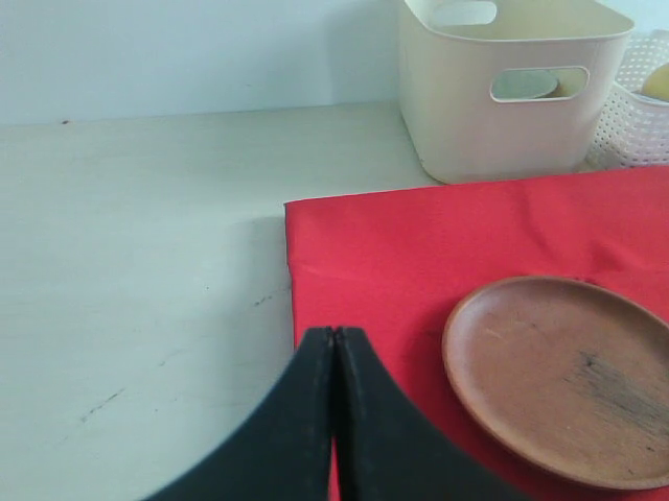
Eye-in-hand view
the spot at (247, 458) camera range = 6.7 cm
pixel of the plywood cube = no plywood cube in this image
the spot at (589, 145) depth from viewpoint = 47.8 cm
the plate at (564, 377) depth (from camera) = 29.3 cm
